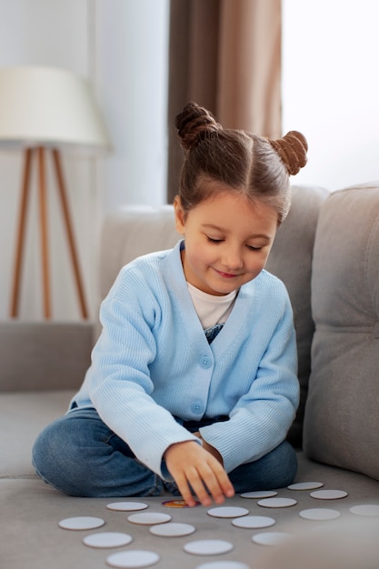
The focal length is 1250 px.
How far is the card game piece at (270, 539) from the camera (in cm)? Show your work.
Edges: (252, 536), (289, 536)
Actual span ≈ 4.5 cm
Span in pixels = 289 − 252 = 37 px
Depth = focal length × actual span / span in pixels = 1250 × 4.5 / 37 = 152.0 cm
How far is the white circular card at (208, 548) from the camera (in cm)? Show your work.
Edges: (183, 547), (232, 547)
Actual span ≈ 5.9 cm
Span in pixels = 232 − 183 = 49 px
Depth = focal length × actual span / span in pixels = 1250 × 5.9 / 49 = 150.5 cm
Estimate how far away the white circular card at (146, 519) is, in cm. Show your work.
Edges: (127, 518), (171, 518)
Actual span ≈ 5.7 cm
Span in pixels = 171 − 127 = 44 px
Depth = focal length × actual span / span in pixels = 1250 × 5.7 / 44 = 161.9 cm
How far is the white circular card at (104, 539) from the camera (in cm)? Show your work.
Edges: (82, 540), (131, 540)
Actual span ≈ 6.0 cm
Span in pixels = 131 − 82 = 49 px
Depth = focal length × actual span / span in pixels = 1250 × 6.0 / 49 = 153.1 cm
